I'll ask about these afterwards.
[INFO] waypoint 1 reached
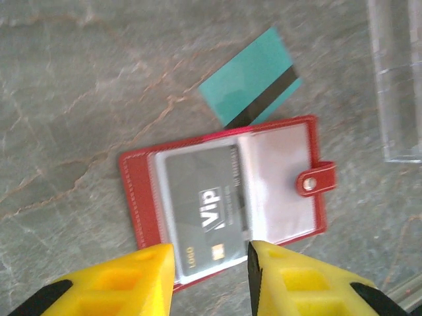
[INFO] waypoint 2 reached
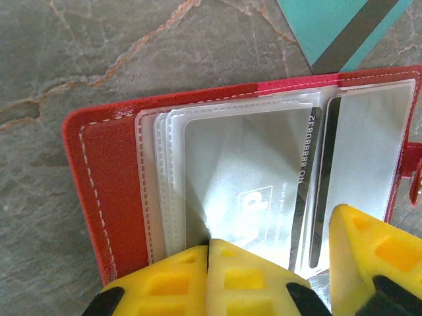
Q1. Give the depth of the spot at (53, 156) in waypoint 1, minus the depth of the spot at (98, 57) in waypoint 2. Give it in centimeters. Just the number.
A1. 8.1

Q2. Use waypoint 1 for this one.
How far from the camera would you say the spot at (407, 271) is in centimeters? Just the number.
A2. 32.9

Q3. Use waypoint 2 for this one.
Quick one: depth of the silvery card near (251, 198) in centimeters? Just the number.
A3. 9.6

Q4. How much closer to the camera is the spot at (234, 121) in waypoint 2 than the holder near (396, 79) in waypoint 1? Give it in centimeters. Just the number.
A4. 20.4

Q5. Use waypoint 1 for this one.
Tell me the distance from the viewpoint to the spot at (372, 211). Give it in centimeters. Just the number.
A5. 28.6

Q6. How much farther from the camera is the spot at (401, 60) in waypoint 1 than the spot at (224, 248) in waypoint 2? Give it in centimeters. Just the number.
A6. 20.5

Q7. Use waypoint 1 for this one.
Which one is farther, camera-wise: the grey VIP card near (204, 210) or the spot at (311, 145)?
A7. spot at (311, 145)

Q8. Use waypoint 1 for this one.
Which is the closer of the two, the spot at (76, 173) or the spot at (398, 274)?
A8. spot at (76, 173)

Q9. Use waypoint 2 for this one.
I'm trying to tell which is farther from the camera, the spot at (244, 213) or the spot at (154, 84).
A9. spot at (244, 213)

